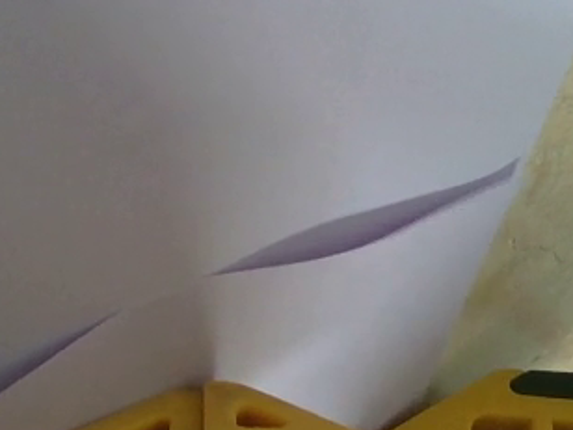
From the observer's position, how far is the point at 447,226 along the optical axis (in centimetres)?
11.6

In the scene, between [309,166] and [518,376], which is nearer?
[309,166]

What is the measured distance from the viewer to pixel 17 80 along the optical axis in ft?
0.176

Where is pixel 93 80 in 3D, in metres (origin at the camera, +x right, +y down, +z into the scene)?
(-0.016, -0.011, 0.058)

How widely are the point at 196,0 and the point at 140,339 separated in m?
0.039

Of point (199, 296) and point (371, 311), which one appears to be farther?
point (371, 311)

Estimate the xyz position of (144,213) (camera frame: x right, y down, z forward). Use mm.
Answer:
(-14, 0, 71)

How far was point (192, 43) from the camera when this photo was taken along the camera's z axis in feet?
0.208

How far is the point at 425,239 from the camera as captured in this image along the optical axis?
0.371 ft

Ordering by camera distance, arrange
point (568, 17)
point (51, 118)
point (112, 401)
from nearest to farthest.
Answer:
point (51, 118), point (112, 401), point (568, 17)

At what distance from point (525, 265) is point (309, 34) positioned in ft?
0.296

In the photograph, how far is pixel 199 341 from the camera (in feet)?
0.290

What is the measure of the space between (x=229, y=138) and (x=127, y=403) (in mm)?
34

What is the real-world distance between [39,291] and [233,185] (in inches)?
0.90

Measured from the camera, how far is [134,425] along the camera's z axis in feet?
0.264

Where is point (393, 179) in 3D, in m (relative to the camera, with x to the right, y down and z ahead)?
(0.014, -0.005, 0.098)

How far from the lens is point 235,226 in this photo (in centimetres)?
8.2

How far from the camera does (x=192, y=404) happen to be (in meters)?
0.086

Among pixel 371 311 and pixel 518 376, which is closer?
pixel 371 311

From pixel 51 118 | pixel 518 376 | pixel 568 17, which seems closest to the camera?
pixel 51 118

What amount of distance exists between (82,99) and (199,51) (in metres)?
0.012

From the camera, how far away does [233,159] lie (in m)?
0.075
